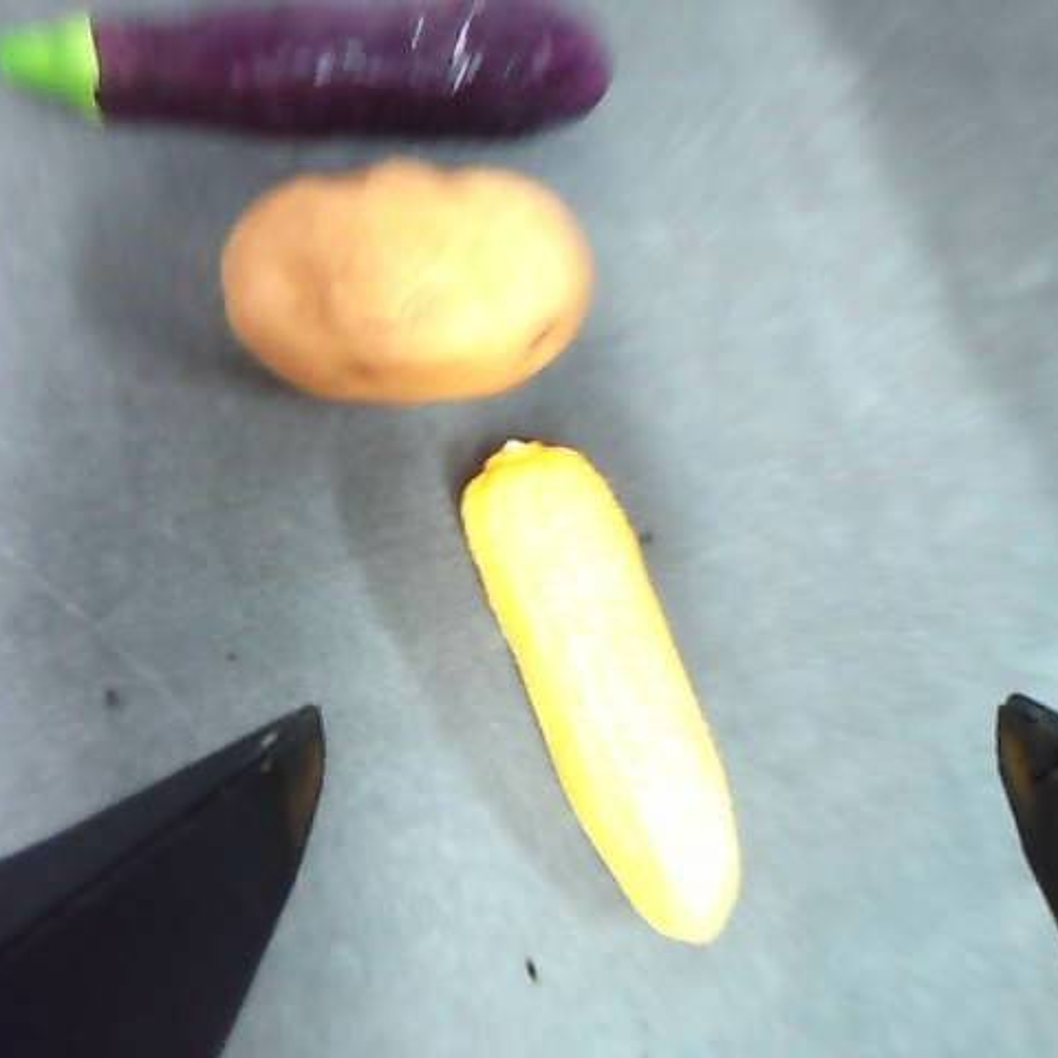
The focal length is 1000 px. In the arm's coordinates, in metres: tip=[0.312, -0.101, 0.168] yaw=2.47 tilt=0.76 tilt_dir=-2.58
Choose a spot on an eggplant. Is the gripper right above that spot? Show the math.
Eggplant: at (411, 67)
Going straight down, the gripper lands at: (495, 815)
Error right in the image: about -0.041 m
Error up in the image: about 0.205 m
Image right, in the arm's axes = (cos(yaw), sin(yaw)) = (cos(2.47), sin(2.47)) = (-0.783, 0.622)
Image up, in the arm's axes = (-sin(yaw), cos(yaw)) = (-0.622, -0.783)
Move = error right * image right + error up * image up = -0.041 * (-0.783, 0.622) + 0.205 * (-0.622, -0.783) = (-0.095, -0.186) m
Target = tip + move = (0.312, -0.101) + (-0.095, -0.186) = (0.217, -0.287) m
Length of the move = sqrt((-0.095)^2 + (-0.186)^2) = 0.209 m
Lined up (within 0.02 m)? 0.209 >= 0.02, so no
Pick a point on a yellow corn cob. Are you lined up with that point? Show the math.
Yellow corn cob: at (556, 556)
Going straight down, the gripper lands at: (495, 815)
Error right in the image: about 0.006 m
Error up in the image: about 0.061 m
Image right, in the arm's axes = (cos(yaw), sin(yaw)) = (cos(2.47), sin(2.47)) = (-0.783, 0.622)
Image up, in the arm's axes = (-sin(yaw), cos(yaw)) = (-0.622, -0.783)
Move = error right * image right + error up * image up = 0.006 * (-0.783, 0.622) + 0.061 * (-0.622, -0.783) = (-0.043, -0.044) m
Target = tip + move = (0.312, -0.101) + (-0.043, -0.044) = (0.269, -0.145) m
Length of the move = sqrt((-0.043)^2 + (-0.044)^2) = 0.062 m
Lined up (within 0.02 m)? 0.062 >= 0.02, so no
